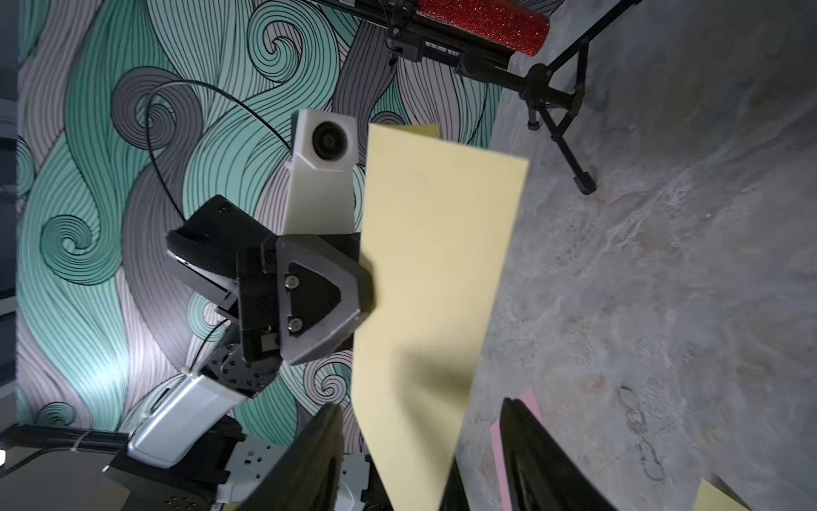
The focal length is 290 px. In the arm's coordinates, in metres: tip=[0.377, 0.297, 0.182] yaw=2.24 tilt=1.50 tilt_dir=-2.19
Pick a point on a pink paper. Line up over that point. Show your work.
Pink paper: at (498, 442)
Going straight down, the gripper lands at: (814, 460)
Error right in the picture ≈ 0.020 m, after correcting for the viewing angle (in raw pixels, the point is left of the landing spot)
Error up in the picture ≈ -0.011 m, after correcting for the viewing angle (in raw pixels, the point is above the landing spot)
Picture right, in the arm's axes = (cos(yaw), sin(yaw)) = (cos(2.24), sin(2.24)) = (-0.620, 0.784)
Picture up, in the arm's axes = (-sin(yaw), cos(yaw)) = (-0.784, -0.620)
Move = error right × picture right + error up × picture up = 0.020 × (-0.620, 0.784) + (-0.011) × (-0.784, -0.620) = (-0.004, 0.022) m
New position = tip + move = (0.377, 0.297) + (-0.004, 0.022) = (0.373, 0.319) m
Distance to move = √((-0.004)² + 0.022²) = 0.022 m
Already lined up (within 0.02 m)? 0.022 ≥ 0.02, so no
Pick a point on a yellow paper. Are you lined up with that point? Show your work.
Yellow paper: at (444, 190)
Going straight down, the gripper lands at: (814, 460)
Error right in the picture ≈ 0.064 m, after correcting for the viewing angle (in raw pixels, the point is left of the landing spot)
Error up in the picture ≈ 0.027 m
Picture right, in the arm's axes = (cos(yaw), sin(yaw)) = (cos(2.24), sin(2.24)) = (-0.620, 0.784)
Picture up, in the arm's axes = (-sin(yaw), cos(yaw)) = (-0.784, -0.620)
Move = error right × picture right + error up × picture up = 0.064 × (-0.620, 0.784) + 0.027 × (-0.784, -0.620) = (-0.061, 0.033) m
New position = tip + move = (0.377, 0.297) + (-0.061, 0.033) = (0.316, 0.330) m
Distance to move = √((-0.061)² + 0.033²) = 0.069 m
Lined up (within 0.02 m)? 0.069 ≥ 0.02, so no
